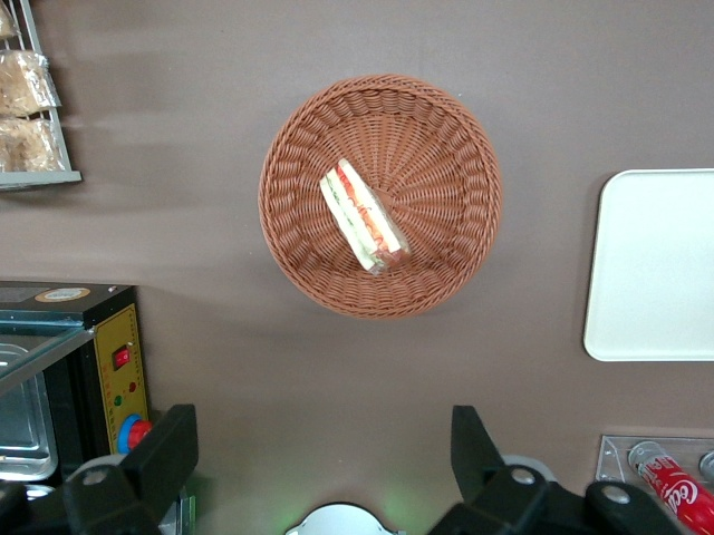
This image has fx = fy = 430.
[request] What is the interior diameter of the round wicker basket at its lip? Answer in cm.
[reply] Approximately 27.6 centimetres.
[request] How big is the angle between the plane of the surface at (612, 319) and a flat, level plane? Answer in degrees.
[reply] Approximately 0 deg.
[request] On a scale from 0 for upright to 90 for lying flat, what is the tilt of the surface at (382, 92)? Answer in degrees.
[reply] Approximately 25 deg.
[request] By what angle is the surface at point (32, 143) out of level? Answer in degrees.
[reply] Approximately 19 deg.
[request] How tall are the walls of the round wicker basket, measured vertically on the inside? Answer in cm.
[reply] Approximately 4.5 centimetres.
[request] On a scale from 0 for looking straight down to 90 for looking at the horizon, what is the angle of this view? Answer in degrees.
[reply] Approximately 14 deg.
